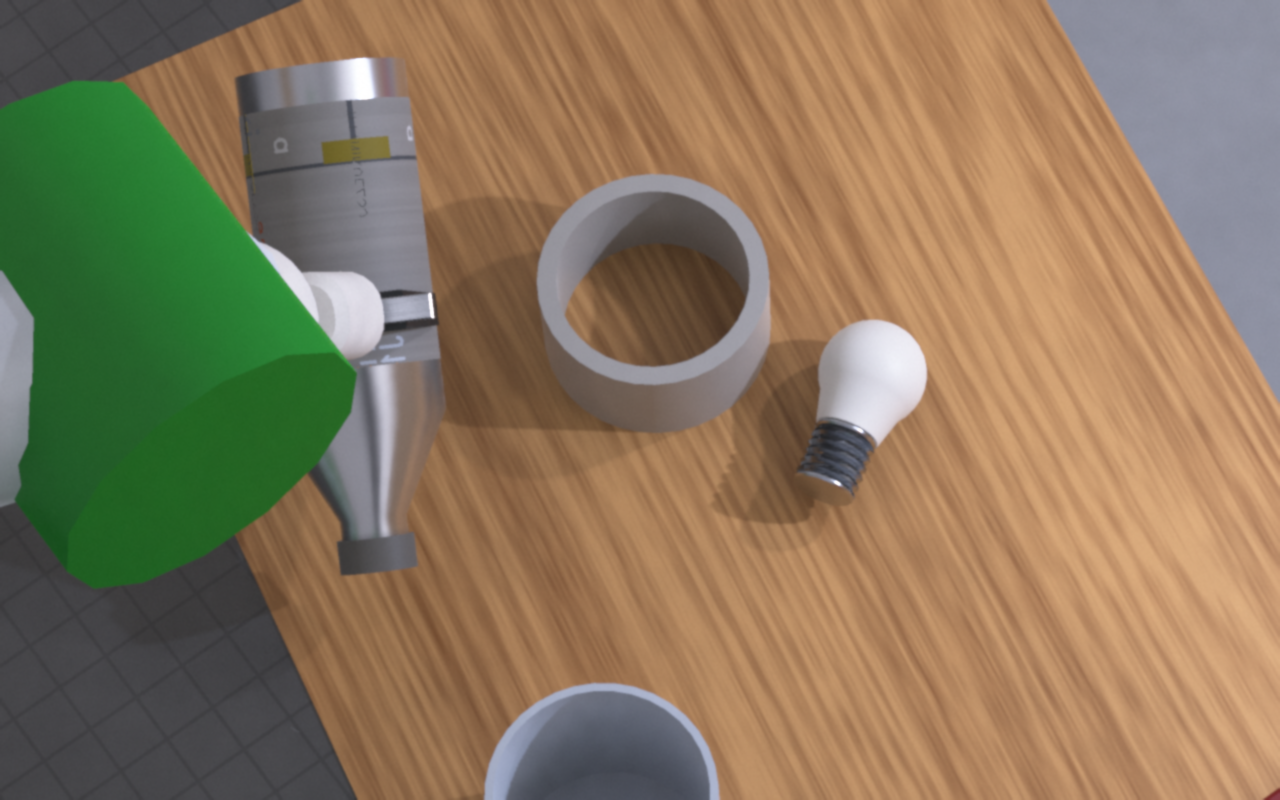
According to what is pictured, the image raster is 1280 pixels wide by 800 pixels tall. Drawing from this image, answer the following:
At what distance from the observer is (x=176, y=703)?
5.647 feet

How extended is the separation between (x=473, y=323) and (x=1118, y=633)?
28.8cm

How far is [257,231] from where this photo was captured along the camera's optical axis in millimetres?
1680

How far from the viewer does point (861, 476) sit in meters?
1.72

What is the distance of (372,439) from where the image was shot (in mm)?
1667

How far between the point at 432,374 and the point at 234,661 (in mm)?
145

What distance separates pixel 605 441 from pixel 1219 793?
279 millimetres

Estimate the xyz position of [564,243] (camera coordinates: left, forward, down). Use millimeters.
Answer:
(30, 1739, -62)

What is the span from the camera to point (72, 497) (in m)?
1.35

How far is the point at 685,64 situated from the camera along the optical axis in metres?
1.82

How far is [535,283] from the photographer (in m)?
1.79

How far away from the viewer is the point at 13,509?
1.76 meters

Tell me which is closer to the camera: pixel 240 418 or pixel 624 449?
pixel 240 418

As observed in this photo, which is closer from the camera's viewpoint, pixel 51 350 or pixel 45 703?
pixel 51 350

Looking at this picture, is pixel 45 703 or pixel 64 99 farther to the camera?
pixel 45 703

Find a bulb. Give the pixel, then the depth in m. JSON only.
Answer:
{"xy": [858, 405], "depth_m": 1.720}

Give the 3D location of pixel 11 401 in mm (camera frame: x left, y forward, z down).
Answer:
(192, 1348, 0)
